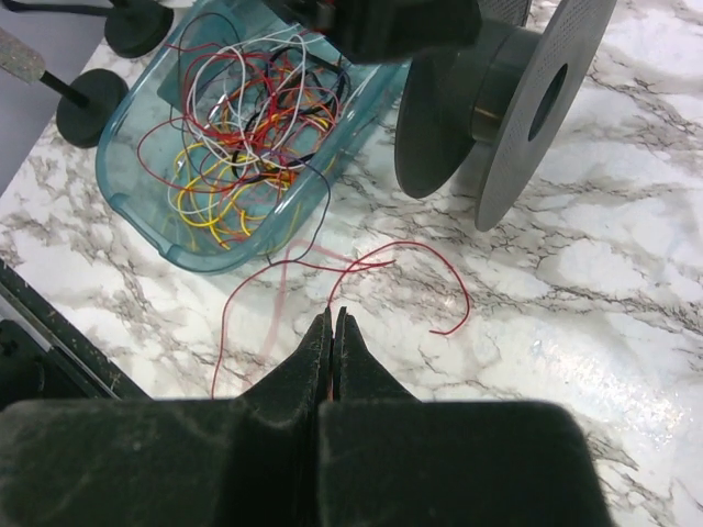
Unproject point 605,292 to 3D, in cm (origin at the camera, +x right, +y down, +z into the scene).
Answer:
(20.8, 2.2, 35.4)

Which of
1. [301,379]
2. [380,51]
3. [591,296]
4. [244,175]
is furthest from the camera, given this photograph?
[244,175]

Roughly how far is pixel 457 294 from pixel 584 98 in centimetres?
21.8

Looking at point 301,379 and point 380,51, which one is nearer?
point 301,379

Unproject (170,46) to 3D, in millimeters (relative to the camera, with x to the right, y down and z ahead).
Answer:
(-196, -233, 454)

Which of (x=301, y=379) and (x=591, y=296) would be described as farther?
(x=591, y=296)

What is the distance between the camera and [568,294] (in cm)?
36.2

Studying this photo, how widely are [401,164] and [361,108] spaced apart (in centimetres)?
10.0

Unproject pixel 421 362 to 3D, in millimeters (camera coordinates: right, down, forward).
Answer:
(60, 87, 386)

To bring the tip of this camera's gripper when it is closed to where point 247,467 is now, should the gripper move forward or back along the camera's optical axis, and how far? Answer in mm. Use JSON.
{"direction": "back", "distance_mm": 107}

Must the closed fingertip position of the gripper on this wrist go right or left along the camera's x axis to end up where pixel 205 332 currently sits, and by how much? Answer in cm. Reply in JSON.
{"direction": "left", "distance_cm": 15.3}

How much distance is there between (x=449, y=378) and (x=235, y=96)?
399mm

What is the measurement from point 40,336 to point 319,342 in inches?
22.68

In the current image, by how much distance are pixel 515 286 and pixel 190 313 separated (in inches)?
13.25

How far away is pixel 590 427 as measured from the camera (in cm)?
33.5

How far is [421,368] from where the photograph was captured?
1.262ft

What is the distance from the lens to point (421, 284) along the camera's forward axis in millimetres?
402

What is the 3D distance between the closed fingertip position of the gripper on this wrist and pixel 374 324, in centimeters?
26.1

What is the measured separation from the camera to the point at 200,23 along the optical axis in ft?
1.504

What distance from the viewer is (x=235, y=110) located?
0.512 meters

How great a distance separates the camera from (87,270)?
53.3cm

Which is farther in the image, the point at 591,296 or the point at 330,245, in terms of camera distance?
the point at 330,245

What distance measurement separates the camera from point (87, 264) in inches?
21.08

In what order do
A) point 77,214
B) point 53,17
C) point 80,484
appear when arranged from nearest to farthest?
point 80,484 → point 77,214 → point 53,17

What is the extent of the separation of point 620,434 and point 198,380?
388 millimetres

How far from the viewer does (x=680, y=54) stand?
0.379 m

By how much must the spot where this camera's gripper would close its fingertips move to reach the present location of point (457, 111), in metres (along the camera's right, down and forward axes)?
(0.076, -0.124, 0.142)
